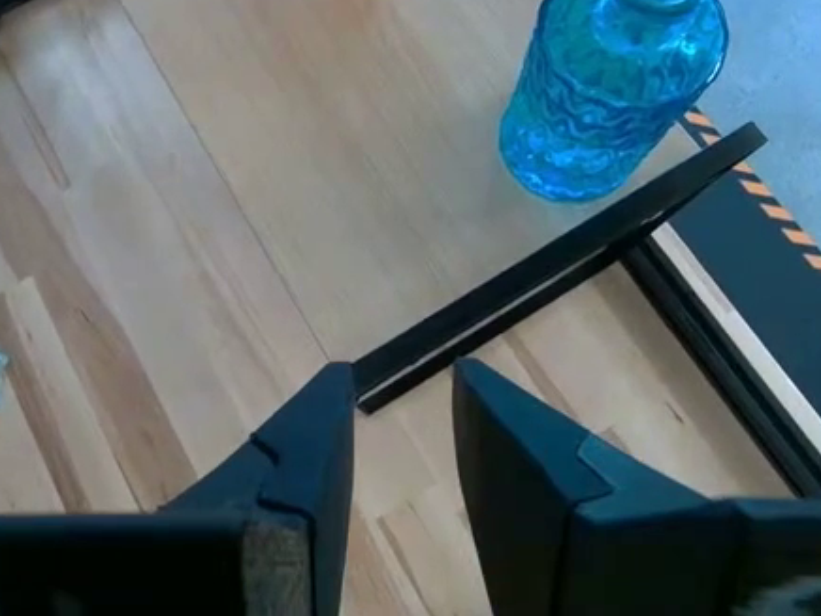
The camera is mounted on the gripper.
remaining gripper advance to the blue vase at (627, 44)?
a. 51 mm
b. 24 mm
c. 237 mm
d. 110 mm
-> d. 110 mm
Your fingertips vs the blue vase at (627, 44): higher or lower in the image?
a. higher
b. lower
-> b. lower
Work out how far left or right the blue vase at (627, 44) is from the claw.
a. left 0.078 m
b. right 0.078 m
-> b. right 0.078 m
